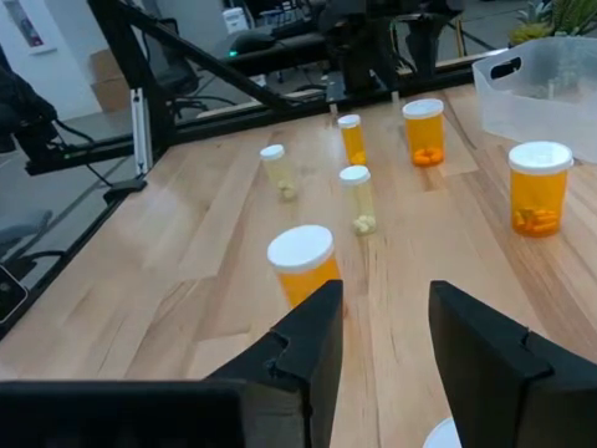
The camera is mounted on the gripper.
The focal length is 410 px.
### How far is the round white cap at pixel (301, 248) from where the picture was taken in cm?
26.5

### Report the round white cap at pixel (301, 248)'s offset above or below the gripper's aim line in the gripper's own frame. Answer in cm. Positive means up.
-5.1

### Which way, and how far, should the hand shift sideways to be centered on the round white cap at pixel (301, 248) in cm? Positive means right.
-4.6

